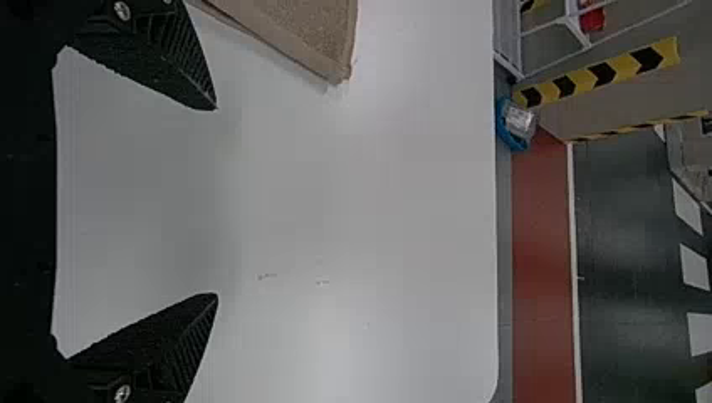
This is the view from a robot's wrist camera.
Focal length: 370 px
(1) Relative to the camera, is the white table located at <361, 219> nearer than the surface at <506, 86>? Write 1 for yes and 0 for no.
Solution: 1
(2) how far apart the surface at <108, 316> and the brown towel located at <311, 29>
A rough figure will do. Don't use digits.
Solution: Twenty-six centimetres
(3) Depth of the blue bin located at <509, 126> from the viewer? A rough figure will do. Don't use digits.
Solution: Two hundred nine centimetres
